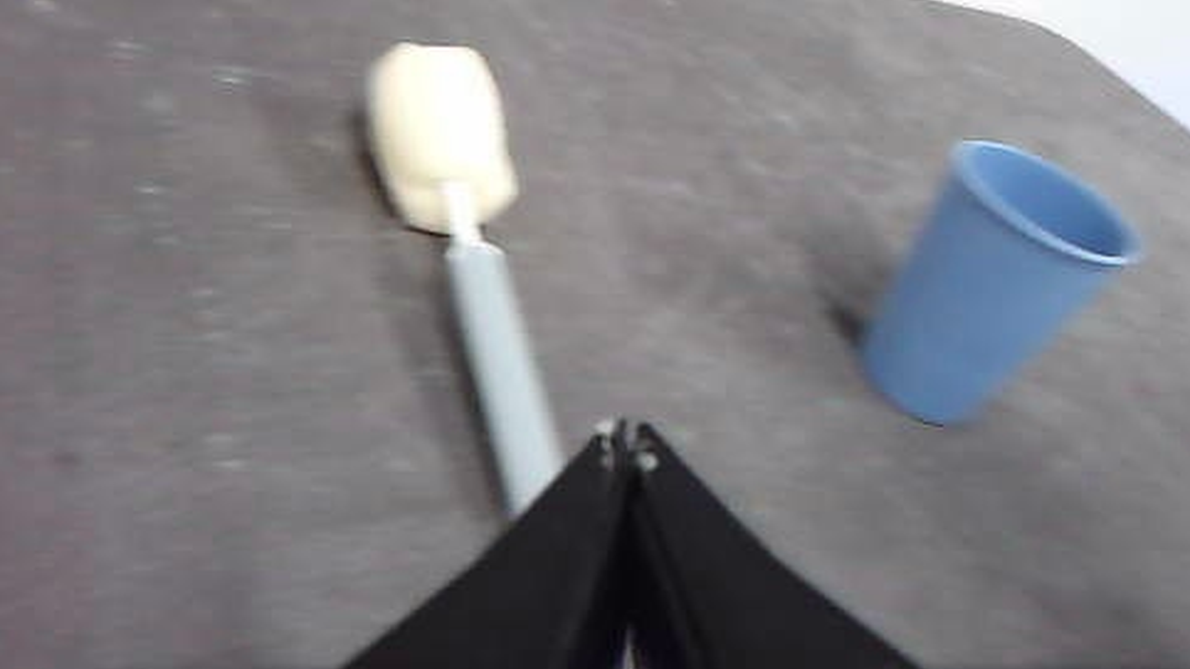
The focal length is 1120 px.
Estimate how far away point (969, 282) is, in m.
0.461
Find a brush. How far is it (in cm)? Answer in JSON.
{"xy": [465, 262], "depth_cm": 41.8}
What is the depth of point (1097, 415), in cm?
56.8
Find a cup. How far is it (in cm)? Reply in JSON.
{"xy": [996, 280], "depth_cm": 45.3}
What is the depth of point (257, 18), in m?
0.565
